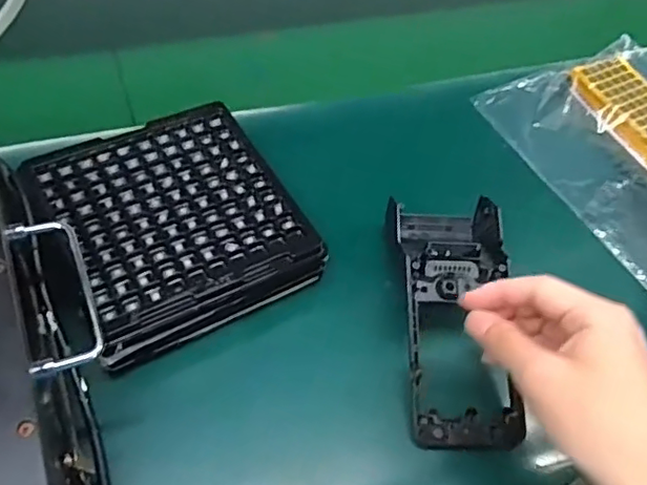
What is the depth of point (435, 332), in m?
0.384
